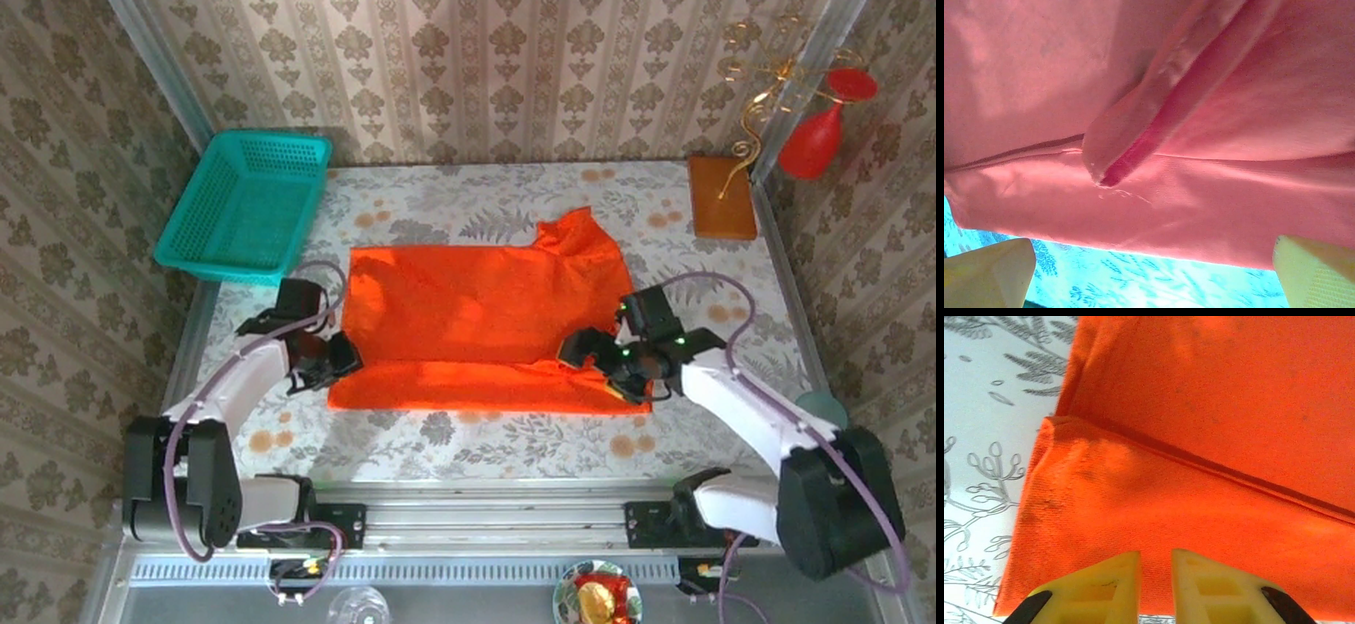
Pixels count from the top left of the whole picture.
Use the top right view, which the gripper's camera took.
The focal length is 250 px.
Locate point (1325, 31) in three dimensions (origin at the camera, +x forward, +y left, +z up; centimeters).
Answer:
(9.6, -6.7, 4.7)

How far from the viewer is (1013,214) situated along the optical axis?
0.303 meters

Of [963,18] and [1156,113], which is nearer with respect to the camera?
[1156,113]

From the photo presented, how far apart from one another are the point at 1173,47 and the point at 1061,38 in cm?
10.6

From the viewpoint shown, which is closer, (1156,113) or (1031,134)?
(1156,113)

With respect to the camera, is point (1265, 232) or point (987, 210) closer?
point (1265, 232)

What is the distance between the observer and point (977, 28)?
0.740 ft

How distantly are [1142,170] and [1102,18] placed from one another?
97 millimetres

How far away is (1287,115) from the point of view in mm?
114

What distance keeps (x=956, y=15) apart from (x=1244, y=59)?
27.7 centimetres

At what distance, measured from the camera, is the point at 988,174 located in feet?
0.992

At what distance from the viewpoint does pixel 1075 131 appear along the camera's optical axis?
7.65 inches

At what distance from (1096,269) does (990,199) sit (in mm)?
188

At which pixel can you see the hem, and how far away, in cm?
(1200, 212), 15.6 cm

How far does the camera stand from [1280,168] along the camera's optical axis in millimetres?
122

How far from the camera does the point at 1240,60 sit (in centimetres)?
11.1

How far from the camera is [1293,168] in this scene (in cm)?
11.9

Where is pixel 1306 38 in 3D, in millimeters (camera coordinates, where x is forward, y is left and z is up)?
(100, -62, 46)
